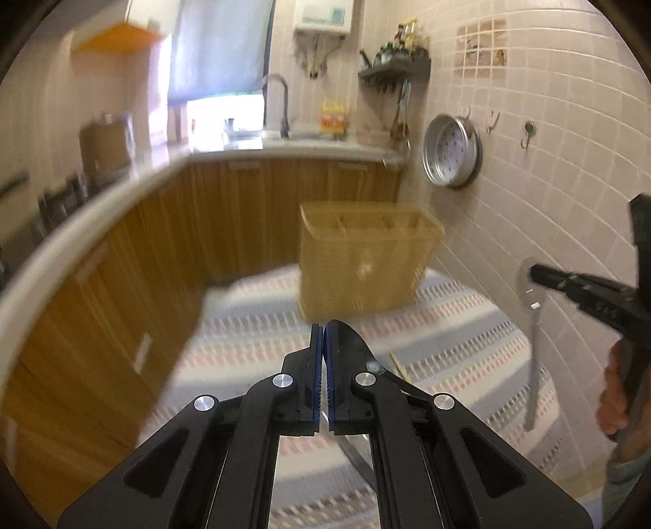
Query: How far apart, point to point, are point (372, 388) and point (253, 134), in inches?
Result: ~62.1 inches
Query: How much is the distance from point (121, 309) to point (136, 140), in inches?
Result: ~47.0 inches
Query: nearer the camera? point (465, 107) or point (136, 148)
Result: Point (465, 107)
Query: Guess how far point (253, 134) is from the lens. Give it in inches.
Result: ~51.9 inches
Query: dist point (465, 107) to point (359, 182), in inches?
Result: ~24.8 inches
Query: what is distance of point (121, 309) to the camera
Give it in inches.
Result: ~19.9 inches
